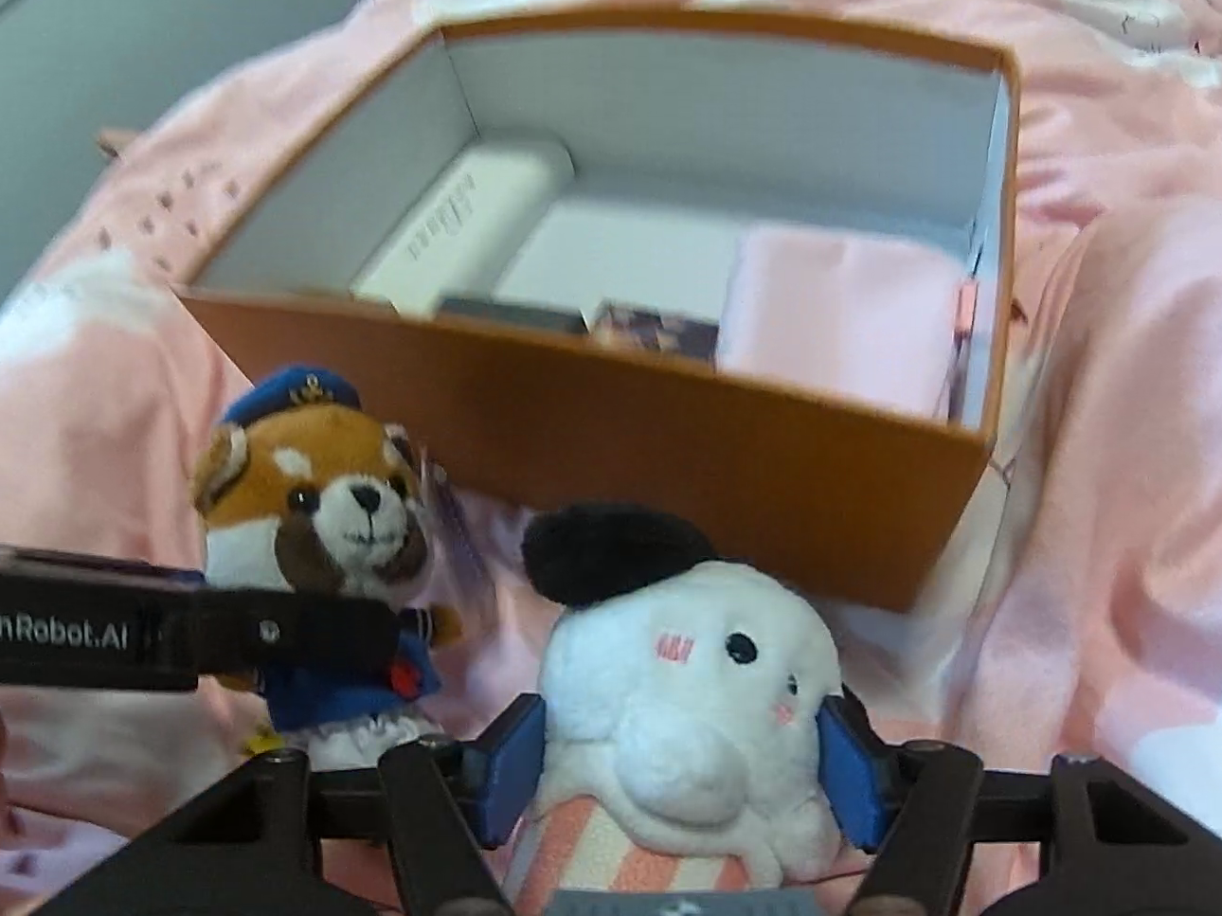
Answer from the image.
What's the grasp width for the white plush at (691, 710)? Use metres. 0.049 metres or so.
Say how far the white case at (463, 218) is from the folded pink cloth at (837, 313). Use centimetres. Approximately 21.9 centimetres.
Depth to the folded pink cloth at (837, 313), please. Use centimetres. I'd estimate 24.4 centimetres.
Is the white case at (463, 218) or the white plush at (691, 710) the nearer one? The white plush, by the look of it.
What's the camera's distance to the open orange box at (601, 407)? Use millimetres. Around 199 millimetres.
